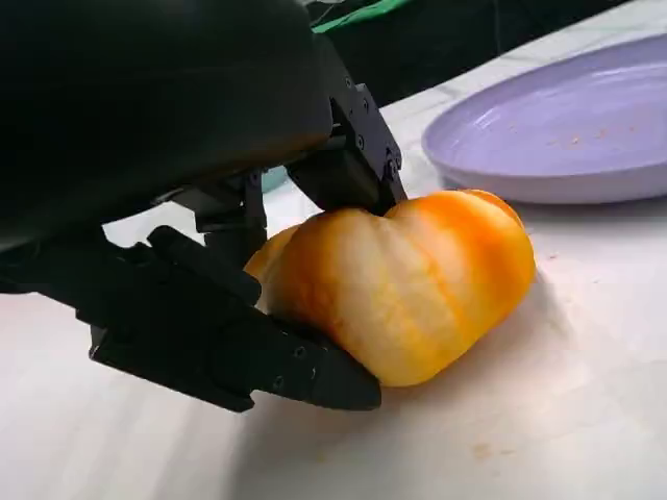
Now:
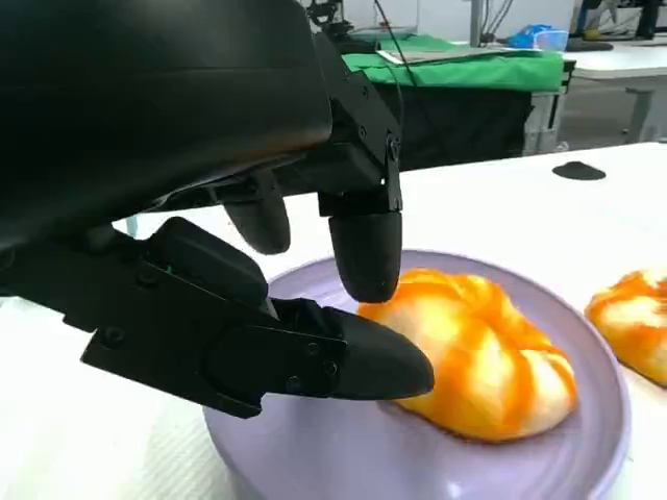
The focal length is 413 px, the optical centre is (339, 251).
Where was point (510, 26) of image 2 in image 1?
out of view
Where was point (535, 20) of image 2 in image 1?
out of view
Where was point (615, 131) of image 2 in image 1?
out of view
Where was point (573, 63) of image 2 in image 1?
out of view
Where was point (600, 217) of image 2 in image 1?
out of view
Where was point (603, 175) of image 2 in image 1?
out of view
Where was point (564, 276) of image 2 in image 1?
out of view
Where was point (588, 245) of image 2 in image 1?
out of view
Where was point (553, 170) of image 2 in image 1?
out of view
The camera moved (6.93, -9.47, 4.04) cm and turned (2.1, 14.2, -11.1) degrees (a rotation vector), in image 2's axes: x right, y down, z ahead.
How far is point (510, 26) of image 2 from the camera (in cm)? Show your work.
Match in image 1: out of view, so can't triangulate
Depth ~ 167.1 cm
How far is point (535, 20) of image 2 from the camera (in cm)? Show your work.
Match in image 1: out of view, so can't triangulate
Depth ~ 172.7 cm
